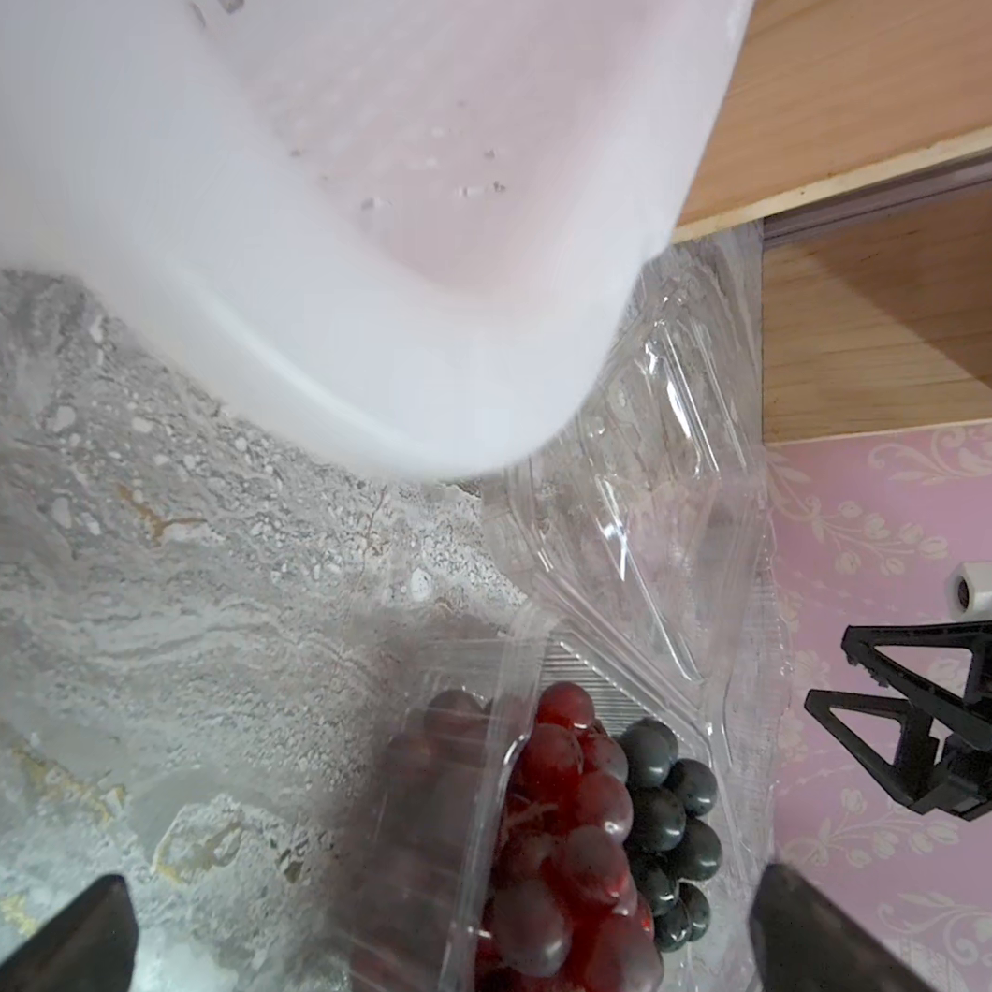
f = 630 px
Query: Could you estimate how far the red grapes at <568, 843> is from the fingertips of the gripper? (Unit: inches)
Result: 2.5 in
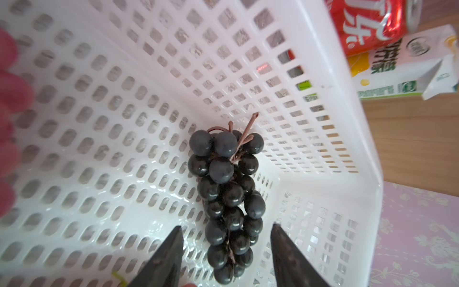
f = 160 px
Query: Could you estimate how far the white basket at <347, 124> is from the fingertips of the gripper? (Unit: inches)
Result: 3.9 in
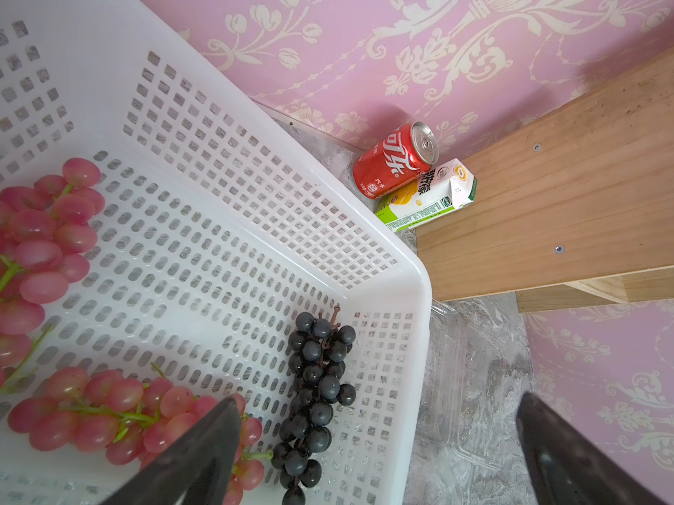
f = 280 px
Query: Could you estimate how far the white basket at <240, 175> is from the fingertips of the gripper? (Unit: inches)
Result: 8.8 in
